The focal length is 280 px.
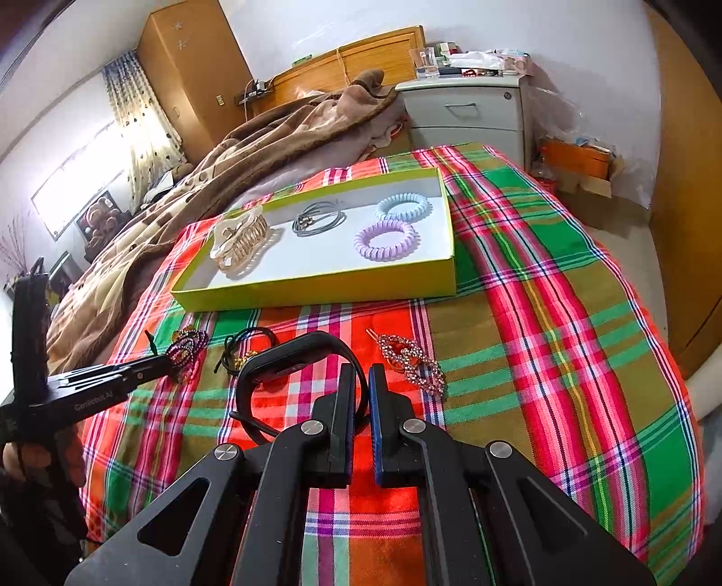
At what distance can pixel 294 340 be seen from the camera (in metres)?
0.125

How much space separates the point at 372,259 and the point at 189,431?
7.98 inches

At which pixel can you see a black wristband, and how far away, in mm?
[289,361], 123 mm

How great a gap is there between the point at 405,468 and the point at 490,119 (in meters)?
0.889

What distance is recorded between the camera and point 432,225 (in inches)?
9.45

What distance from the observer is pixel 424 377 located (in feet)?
0.497

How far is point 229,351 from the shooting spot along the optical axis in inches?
8.12

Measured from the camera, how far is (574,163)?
679 millimetres

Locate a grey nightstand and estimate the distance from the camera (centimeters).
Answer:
[469, 112], 64.3 centimeters

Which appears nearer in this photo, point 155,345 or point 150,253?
point 155,345

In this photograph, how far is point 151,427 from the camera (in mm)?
178

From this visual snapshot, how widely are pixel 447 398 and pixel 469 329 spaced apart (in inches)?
1.85

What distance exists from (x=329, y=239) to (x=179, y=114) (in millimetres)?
2372

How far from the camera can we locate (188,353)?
0.216 m

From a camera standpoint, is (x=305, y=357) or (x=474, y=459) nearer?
(x=474, y=459)

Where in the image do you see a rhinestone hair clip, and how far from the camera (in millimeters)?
[413, 361], 159 millimeters

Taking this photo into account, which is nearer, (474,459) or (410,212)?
(474,459)

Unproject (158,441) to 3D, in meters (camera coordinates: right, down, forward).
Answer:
(-0.169, 0.116, 0.166)

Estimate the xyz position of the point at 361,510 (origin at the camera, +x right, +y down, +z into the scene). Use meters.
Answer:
(0.001, 0.103, 0.110)

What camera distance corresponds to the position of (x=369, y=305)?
198 millimetres
